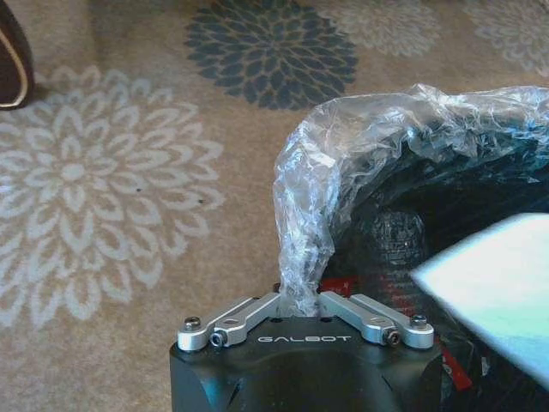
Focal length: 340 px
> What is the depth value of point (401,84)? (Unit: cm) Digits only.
75.4
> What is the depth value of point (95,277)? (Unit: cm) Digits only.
44.8
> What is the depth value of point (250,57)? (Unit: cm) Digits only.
70.1
